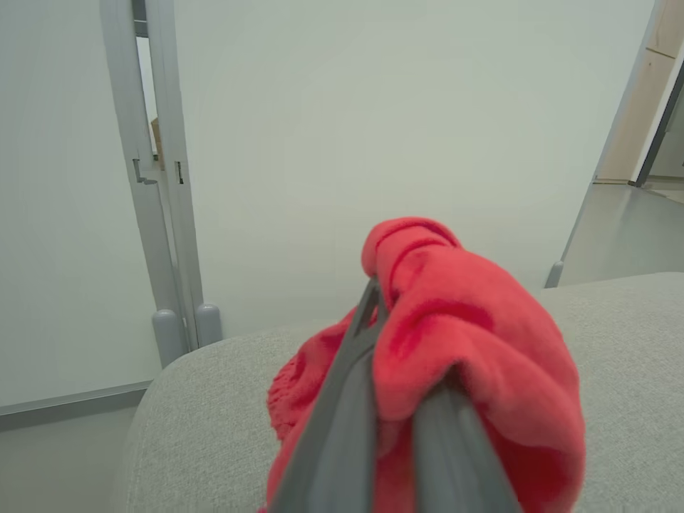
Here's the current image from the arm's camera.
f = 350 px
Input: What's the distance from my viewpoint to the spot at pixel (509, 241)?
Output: 0.882 m
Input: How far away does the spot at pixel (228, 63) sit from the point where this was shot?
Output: 0.524 m
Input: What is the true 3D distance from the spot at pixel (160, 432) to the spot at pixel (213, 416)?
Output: 0.048 m
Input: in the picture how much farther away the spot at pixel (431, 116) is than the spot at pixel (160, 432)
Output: 0.322 m
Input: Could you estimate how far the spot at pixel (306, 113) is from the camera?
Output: 0.588 m
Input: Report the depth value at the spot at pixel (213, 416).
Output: 0.334 m
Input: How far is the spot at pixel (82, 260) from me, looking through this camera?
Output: 0.592 m
